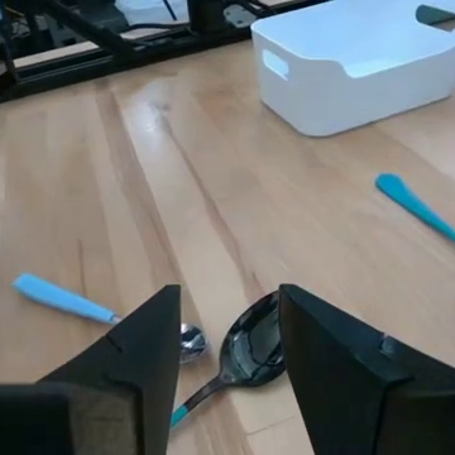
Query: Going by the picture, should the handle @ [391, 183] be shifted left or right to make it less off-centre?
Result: left
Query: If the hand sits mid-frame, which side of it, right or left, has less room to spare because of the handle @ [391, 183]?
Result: right
